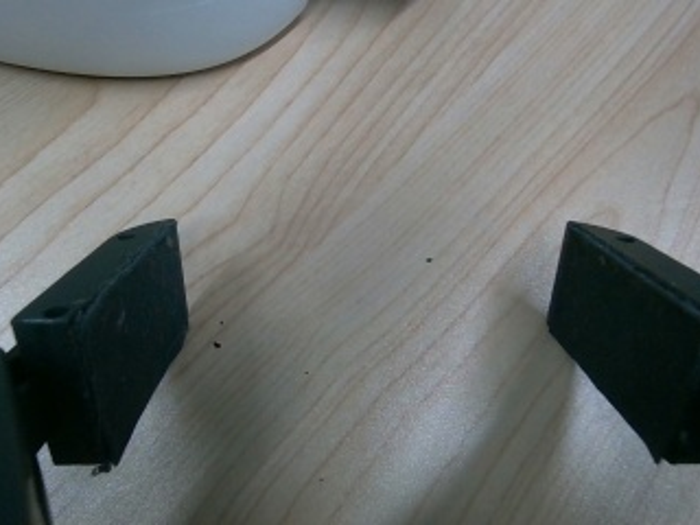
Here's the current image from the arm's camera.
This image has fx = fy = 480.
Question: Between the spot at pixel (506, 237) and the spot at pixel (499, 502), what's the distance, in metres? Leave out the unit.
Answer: 0.056

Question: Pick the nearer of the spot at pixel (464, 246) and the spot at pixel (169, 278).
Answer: spot at pixel (169, 278)

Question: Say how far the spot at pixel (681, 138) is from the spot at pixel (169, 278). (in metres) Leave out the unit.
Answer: 0.130

